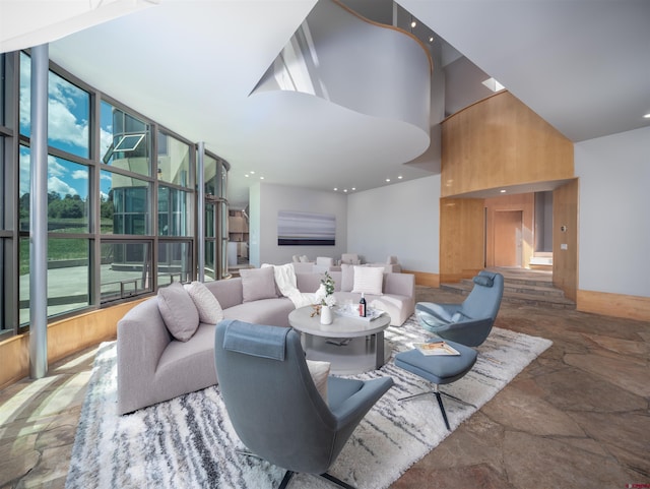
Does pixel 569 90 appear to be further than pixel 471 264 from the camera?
No

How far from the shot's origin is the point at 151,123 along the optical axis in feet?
14.5

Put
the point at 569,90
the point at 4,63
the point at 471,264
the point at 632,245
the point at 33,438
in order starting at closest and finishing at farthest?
the point at 33,438 < the point at 4,63 < the point at 569,90 < the point at 632,245 < the point at 471,264

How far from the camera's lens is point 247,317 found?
304cm

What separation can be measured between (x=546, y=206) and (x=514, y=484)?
34.7ft

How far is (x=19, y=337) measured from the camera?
253cm

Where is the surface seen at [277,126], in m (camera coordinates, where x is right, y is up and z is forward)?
(-0.75, 1.88, 4.41)

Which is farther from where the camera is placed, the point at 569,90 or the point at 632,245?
the point at 632,245

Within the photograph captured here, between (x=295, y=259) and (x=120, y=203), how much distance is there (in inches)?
191

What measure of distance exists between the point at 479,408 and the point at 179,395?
7.85ft

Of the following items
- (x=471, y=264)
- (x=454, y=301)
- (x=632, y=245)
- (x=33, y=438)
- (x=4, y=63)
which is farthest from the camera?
(x=471, y=264)

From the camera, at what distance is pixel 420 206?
828 centimetres

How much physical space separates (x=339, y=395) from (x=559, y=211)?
7.07 meters

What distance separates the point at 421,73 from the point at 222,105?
3122mm

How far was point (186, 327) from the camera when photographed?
95.3 inches

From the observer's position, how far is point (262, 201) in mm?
8570

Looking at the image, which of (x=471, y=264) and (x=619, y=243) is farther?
(x=471, y=264)

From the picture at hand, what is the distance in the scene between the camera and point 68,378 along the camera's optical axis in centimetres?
255

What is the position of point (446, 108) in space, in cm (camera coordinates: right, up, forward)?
(381, 427, 870)

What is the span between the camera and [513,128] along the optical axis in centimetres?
587

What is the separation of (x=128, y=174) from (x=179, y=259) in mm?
1778

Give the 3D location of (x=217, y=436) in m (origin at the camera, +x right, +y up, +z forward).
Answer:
(-0.70, -1.25, 1.80)

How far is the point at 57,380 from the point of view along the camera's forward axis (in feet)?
8.26
